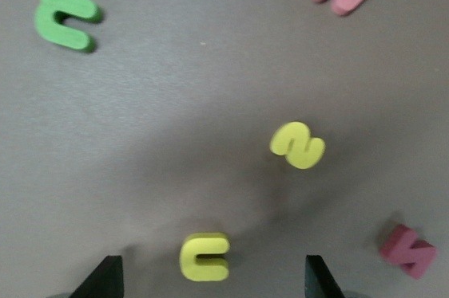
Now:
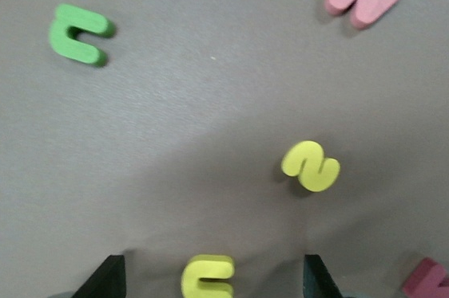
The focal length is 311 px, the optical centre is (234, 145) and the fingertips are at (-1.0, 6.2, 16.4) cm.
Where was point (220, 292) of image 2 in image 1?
[217, 266]
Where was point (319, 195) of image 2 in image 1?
[306, 171]
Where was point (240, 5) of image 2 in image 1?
out of view
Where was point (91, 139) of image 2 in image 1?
[83, 126]
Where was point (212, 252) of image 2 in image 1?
[207, 229]
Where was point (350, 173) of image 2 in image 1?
[333, 150]
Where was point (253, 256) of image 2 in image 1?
[247, 230]
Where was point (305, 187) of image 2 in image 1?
[293, 165]
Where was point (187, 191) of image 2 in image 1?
[181, 173]
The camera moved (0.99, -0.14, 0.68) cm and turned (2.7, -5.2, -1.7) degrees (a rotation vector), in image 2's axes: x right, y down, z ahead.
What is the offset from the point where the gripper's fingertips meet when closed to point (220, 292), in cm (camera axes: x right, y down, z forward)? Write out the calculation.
Same point in image 1: (217, 266)
Lens distortion: small
With the camera's turn undone = (217, 266) rotated by (-2.7, 5.2, 1.7) degrees = (241, 283)
Parallax in x = 241 - 220 = 21 px
Pixels from centre = 241 - 234 = 7 px
Depth = (focal length × move right - pixels from centre × move ahead) / parallax = (311 × 0.99 - 7 × 0.68) / 21 = (307.89 - 4.76) / 21 = 303.13 / 21 = 14.4 cm
Right of the camera = (x - centre x) × depth / focal length = (220 - 234) × 14.4 / 311 = -0.6 cm
Down from the camera = (y - centre y) × depth / focal length = (292 - 145) × 14.4 / 311 = 6.8 cm
From the fingertips = (right, down, depth) - fingertips = (-0.6, 6.8, 14.4) - (-1.0, 6.2, 16.4) = (0.4, 0.6, -2.0) cm
If I closed now, would that point be between the fingertips? yes
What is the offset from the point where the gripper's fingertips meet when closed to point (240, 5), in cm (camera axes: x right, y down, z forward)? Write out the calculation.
Same point in image 1: out of view, so can't triangulate
Depth ≈ 14.7 cm
Right of the camera = (x - centre x) × depth / focal length = (240 - 234) × 14.7 / 311 = 0.3 cm
Down from the camera = (y - centre y) × depth / focal length = (5 - 145) × 14.7 / 311 = -6.6 cm
From the fingertips = (right, down, depth) - fingertips = (0.3, -6.6, 14.7) - (-1.0, 6.2, 16.4) = (1.3, -12.8, -1.7) cm
If I closed now, would that point be between the fingertips? no
